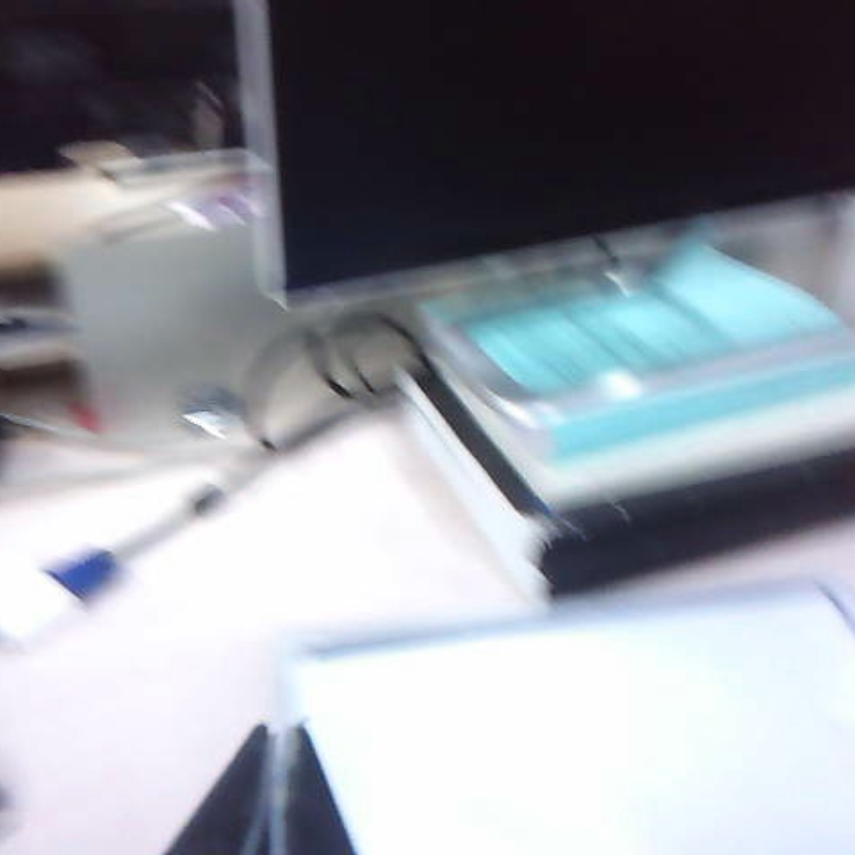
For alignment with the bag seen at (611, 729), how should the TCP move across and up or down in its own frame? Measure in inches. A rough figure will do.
5 to the right, 9 down
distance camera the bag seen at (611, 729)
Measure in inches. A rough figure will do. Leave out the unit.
16
